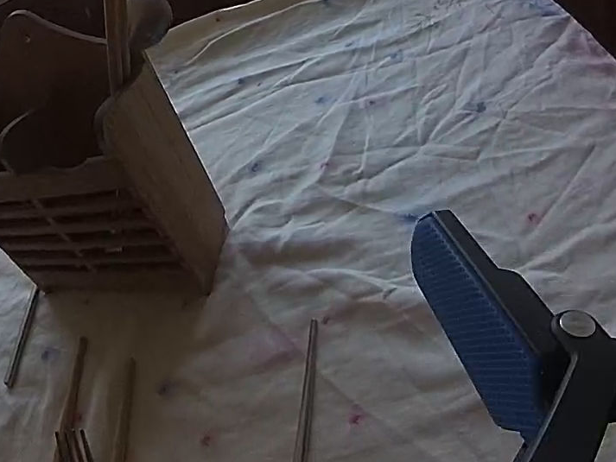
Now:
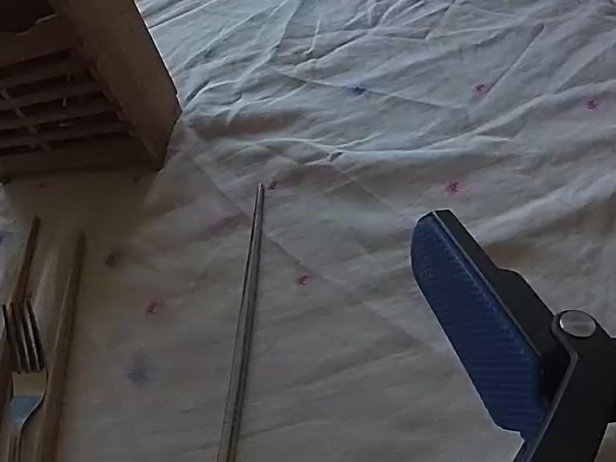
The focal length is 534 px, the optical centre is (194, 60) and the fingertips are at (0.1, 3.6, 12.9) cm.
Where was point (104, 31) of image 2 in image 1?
[155, 166]
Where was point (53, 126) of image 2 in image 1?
[100, 251]
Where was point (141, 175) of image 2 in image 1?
[190, 300]
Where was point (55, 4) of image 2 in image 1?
[106, 147]
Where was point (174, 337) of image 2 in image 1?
out of view
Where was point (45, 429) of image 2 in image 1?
out of view
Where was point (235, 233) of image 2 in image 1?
[289, 368]
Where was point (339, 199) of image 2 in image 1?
[392, 336]
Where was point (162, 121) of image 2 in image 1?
[212, 246]
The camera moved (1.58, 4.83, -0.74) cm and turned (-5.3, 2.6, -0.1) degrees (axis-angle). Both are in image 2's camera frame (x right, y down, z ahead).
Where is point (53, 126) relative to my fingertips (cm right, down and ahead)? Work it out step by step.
Match in image 1: (100, 251)
Lens distortion: too large to triangulate
Estimated depth: about 33.0 cm
Right of the camera: about -8.9 cm
Down from the camera: about 4.2 cm
From the fingertips = (right, down, depth) - fingertips = (-8.9, 4.2, 33.0) - (0.1, 3.6, 12.9) = (-9.0, 0.6, 20.1) cm
Is that point where the fingertips would close? no
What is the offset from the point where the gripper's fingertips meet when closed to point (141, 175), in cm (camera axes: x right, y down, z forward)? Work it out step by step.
Match in image 1: (190, 300)
Lens distortion: too large to triangulate
Estimated depth: about 32.7 cm
Right of the camera: about -3.3 cm
Down from the camera: about 7.2 cm
From the fingertips = (right, down, depth) - fingertips = (-3.3, 7.2, 32.7) - (0.1, 3.6, 12.9) = (-3.4, 3.6, 19.8) cm
Is that point where the fingertips would close? no
